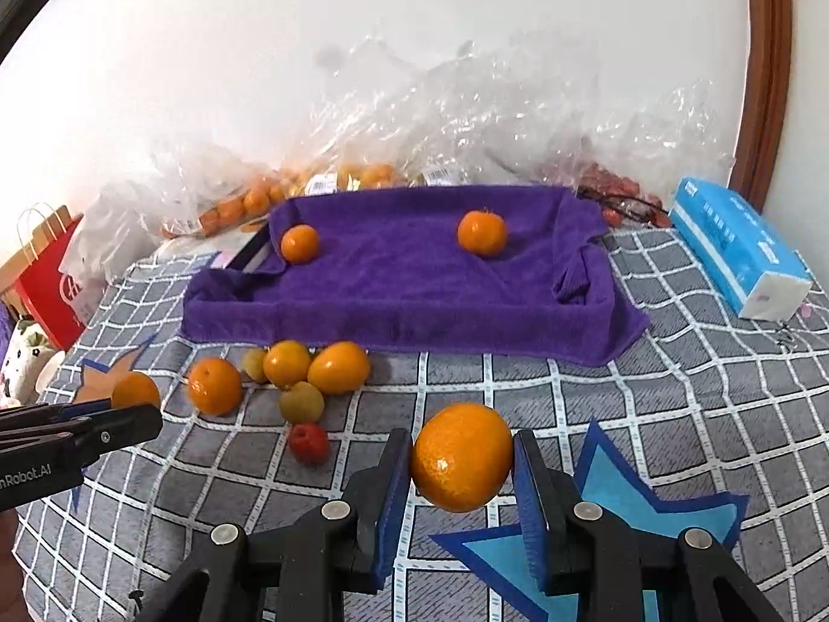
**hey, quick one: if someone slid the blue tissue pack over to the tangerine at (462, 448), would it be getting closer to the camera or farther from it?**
closer

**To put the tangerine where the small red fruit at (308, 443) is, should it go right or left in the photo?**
left

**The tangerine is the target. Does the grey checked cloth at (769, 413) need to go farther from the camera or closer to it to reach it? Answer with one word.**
closer

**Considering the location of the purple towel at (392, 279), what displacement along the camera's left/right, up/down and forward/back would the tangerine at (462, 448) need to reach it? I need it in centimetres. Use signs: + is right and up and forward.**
[-5.9, +8.5, +20.7]

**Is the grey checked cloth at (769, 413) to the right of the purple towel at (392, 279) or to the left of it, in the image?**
right

